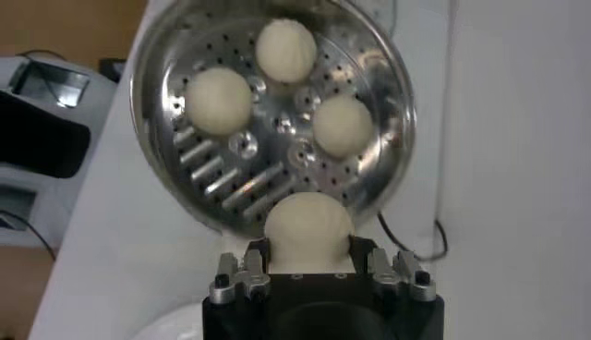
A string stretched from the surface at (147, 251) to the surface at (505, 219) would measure 642 mm.
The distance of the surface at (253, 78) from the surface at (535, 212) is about 604 mm.
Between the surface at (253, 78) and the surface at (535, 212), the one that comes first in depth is the surface at (253, 78).
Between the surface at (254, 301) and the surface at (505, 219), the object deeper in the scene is the surface at (505, 219).
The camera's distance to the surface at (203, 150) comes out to 353 mm.
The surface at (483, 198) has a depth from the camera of 583 mm.
